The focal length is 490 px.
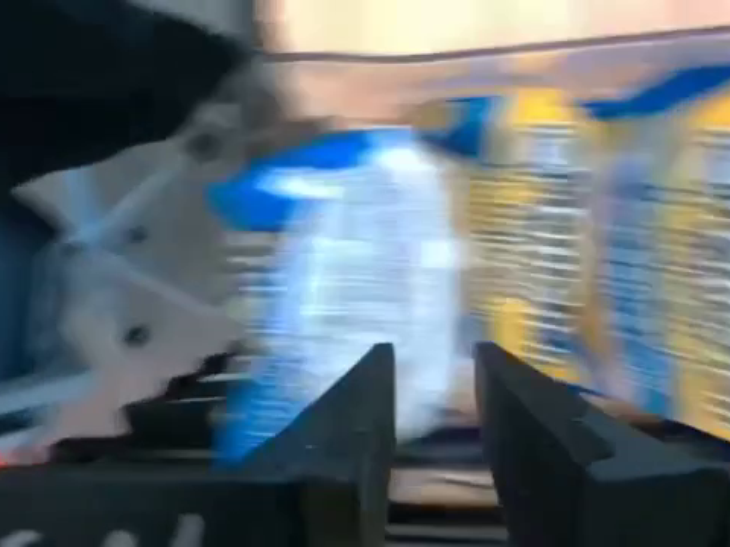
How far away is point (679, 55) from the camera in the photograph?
19.0 cm

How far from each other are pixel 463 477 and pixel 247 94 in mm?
235

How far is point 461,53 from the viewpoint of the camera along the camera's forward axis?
8.54 inches

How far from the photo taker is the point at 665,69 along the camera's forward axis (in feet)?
0.632

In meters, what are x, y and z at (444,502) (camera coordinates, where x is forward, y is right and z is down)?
(0.276, 0.046, 0.130)

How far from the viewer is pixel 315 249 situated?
0.530 feet

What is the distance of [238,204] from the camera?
0.158 m

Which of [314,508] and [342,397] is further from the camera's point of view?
[342,397]

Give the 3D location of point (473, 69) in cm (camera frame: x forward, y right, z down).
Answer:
(21.7, 4.9, -9.1)

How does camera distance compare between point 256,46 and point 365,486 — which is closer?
point 365,486

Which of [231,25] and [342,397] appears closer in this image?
[342,397]

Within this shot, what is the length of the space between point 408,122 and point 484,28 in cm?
5.2

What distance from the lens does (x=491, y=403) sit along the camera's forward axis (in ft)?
0.295

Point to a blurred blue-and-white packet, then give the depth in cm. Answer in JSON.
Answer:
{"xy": [344, 274], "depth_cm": 16.4}

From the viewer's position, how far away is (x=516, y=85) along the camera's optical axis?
0.213 meters

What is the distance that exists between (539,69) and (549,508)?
193 millimetres

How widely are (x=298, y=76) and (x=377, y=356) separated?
0.189 meters

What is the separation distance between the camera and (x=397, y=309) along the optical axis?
17.0 centimetres
